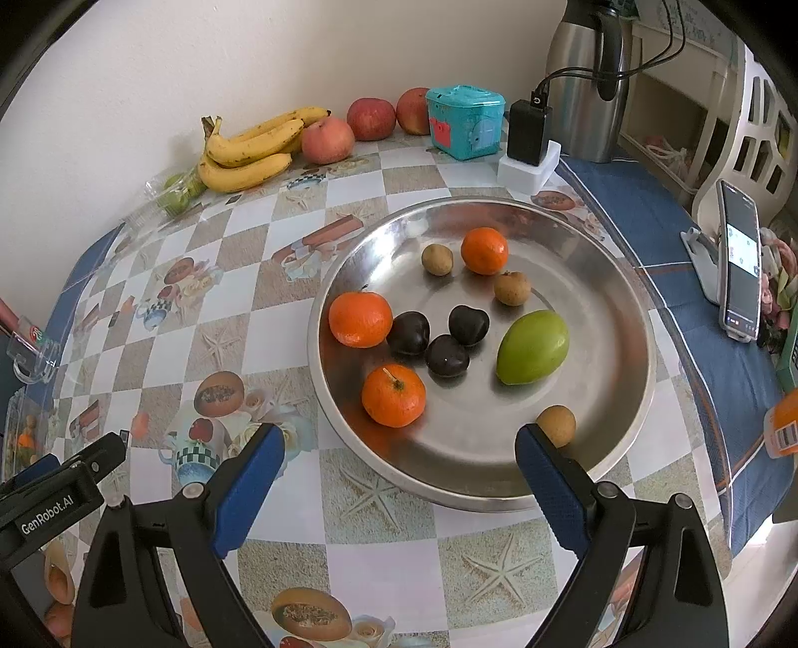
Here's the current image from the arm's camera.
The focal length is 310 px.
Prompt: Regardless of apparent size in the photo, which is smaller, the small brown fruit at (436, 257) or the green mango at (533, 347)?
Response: small brown fruit

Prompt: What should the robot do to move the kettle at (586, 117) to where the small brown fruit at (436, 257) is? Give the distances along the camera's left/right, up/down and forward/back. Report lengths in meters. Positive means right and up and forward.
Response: -0.238, -0.255, -0.058

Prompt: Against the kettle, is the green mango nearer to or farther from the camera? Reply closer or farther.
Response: closer

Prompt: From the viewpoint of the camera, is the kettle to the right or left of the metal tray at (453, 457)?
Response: right

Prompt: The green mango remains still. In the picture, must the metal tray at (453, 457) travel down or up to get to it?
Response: up

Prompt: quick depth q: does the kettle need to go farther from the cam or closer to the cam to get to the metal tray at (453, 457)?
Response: closer

